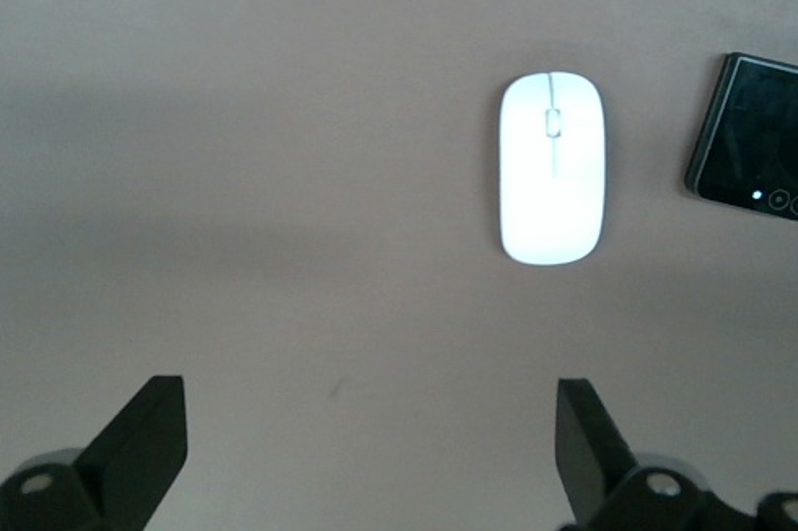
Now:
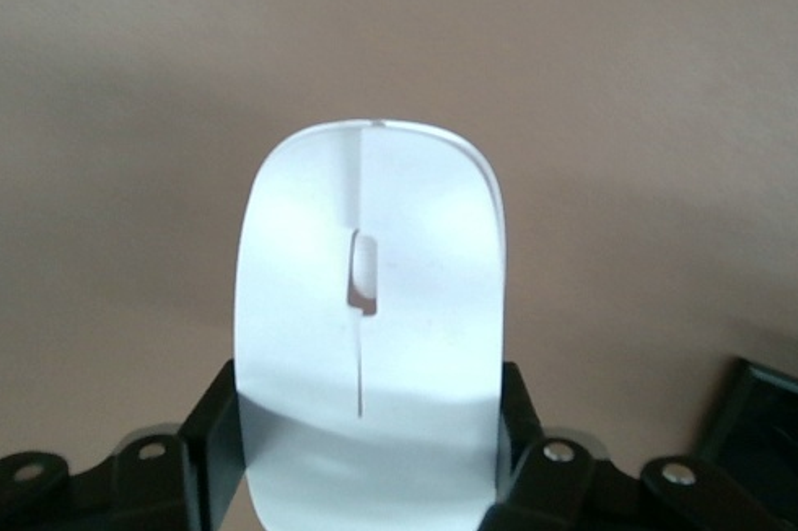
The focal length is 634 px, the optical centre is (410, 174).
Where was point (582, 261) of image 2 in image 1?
out of view
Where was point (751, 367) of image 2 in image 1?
[739, 56]
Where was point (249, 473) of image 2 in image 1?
moved
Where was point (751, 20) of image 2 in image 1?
out of view
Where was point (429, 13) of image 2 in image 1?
out of view
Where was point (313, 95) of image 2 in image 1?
out of view
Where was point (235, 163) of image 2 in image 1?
out of view
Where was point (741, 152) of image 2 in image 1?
out of view
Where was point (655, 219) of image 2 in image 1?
out of view
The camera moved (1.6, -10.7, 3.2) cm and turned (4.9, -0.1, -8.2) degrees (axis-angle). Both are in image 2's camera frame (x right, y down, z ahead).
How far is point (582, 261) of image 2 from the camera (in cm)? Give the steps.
In image 1: out of view, so can't triangulate
Depth by eye ~ 32.2 cm
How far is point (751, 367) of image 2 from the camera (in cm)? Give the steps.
In image 1: (739, 56)
Lens distortion: small
Without the rotation = (739, 56) rotated by (-4.9, 0.1, 8.2) degrees = (747, 159)
Disparity in y = 159 - 367 = -208 px
Pixels from centre = 159 - 174 = -15 px
Depth = (focal length * move down - pixels from centre * move ahead) / disparity = (634 * (-10.7) - (-15) * 3.2) / (-208) = (-6783.8 - (-48)) / (-208) = -6735.8 / (-208) = 32.4 cm
